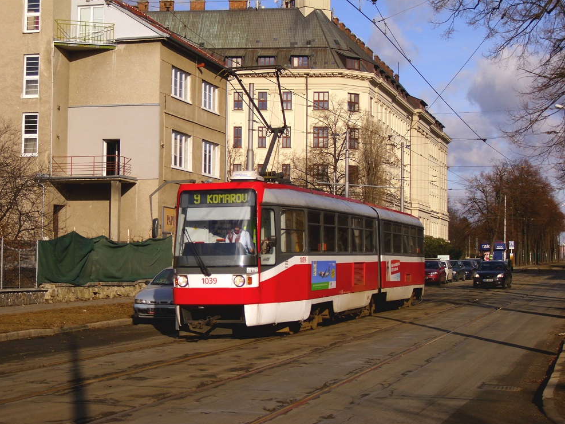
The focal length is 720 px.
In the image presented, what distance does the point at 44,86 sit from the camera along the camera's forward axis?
116 ft

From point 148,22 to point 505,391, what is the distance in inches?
1190

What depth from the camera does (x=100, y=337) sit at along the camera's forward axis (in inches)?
627

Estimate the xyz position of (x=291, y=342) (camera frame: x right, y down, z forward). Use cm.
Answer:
(17, 260, 1432)

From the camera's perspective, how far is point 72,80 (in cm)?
3670

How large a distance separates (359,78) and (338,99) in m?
3.18

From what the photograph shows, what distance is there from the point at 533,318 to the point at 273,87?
49.7 m

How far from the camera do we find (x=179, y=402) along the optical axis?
8.39 m

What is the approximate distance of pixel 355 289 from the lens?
61.1 feet

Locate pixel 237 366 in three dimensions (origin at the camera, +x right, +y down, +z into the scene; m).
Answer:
(-0.70, 2.39, 11.12)

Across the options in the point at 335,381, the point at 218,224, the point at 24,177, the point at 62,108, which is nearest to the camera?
the point at 335,381

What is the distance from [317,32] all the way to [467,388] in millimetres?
64226

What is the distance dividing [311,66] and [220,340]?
56.3m

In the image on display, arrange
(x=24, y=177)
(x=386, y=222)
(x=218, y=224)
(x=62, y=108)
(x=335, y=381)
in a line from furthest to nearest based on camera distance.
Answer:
(x=62, y=108) > (x=24, y=177) > (x=386, y=222) > (x=218, y=224) > (x=335, y=381)

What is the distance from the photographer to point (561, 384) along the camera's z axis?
31.6ft

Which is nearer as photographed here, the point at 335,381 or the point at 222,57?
the point at 335,381

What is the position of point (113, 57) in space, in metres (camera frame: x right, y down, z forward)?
(-8.47, -7.74, 35.97)

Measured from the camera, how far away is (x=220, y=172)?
134 ft

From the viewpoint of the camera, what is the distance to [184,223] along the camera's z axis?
14.2 meters

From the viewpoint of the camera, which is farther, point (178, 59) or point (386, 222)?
point (178, 59)

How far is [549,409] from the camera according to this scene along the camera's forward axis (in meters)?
8.12

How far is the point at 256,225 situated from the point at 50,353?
449 centimetres

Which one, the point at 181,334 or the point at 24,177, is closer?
the point at 181,334
